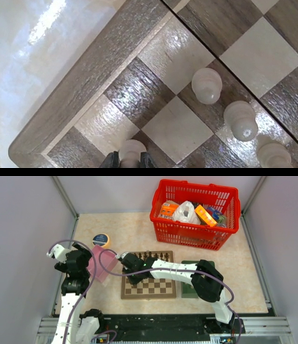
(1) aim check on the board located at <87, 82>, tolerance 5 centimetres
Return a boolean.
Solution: True
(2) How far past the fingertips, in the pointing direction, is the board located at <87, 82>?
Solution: 4.2 centimetres.
